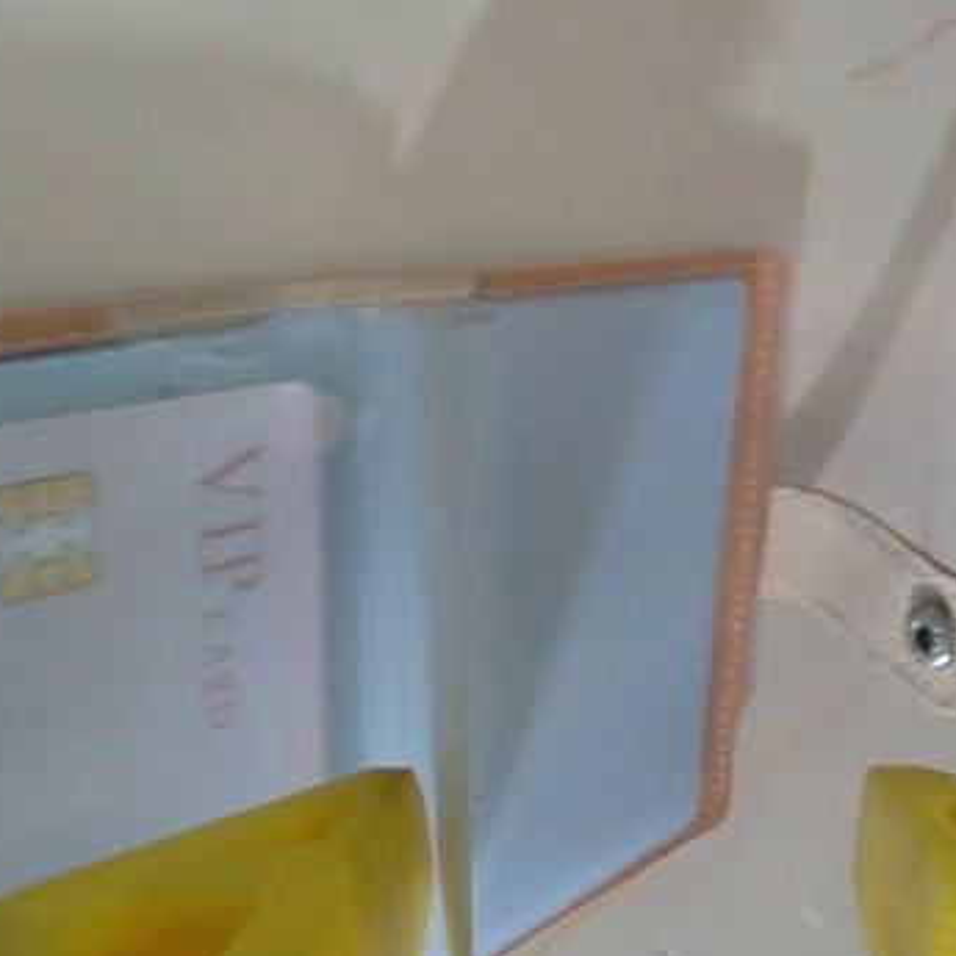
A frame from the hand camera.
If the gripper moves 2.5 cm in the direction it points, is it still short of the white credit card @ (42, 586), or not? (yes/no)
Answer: No.
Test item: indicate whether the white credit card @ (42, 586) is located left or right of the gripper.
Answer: Left.
